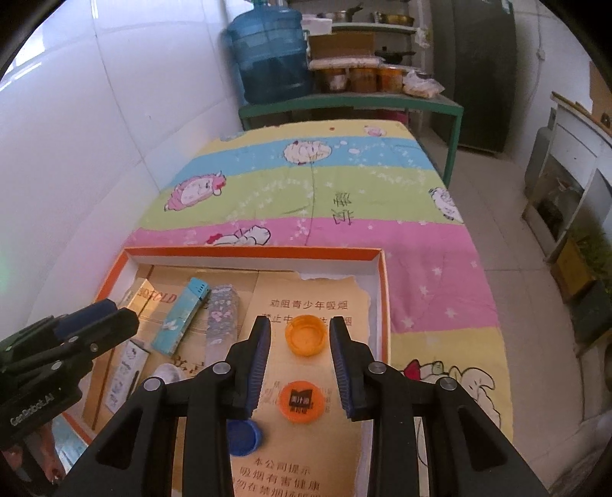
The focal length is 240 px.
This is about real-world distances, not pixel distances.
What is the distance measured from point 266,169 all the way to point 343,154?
0.430ft

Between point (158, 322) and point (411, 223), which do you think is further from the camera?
point (411, 223)

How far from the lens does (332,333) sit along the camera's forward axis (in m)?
0.106

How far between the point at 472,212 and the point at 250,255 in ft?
3.984

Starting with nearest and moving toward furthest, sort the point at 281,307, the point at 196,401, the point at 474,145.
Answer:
the point at 196,401 → the point at 281,307 → the point at 474,145

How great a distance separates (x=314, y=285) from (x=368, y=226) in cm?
9.5

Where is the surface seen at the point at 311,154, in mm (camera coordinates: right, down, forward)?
(17, -185, 378)

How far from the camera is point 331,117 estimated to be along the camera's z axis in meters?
1.007

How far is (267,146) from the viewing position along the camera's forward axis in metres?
0.430

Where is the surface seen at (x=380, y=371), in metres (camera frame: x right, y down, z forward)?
(0.027, 0.038, 0.072)

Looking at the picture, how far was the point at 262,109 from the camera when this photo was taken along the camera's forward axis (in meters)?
0.701

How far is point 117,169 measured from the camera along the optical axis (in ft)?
0.958

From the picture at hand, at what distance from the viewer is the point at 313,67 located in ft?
2.055

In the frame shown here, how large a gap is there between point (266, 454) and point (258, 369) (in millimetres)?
97

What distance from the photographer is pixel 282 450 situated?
0.401 ft

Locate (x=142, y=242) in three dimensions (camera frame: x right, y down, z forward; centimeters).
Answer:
(-23.8, -2.9, 29.5)

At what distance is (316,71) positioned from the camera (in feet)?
2.113

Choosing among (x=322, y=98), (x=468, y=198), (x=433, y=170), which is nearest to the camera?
(x=433, y=170)

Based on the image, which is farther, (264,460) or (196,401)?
(264,460)

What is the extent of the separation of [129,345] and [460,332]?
29.7 cm

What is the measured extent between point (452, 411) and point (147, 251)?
29.9 cm

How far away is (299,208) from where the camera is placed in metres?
0.281
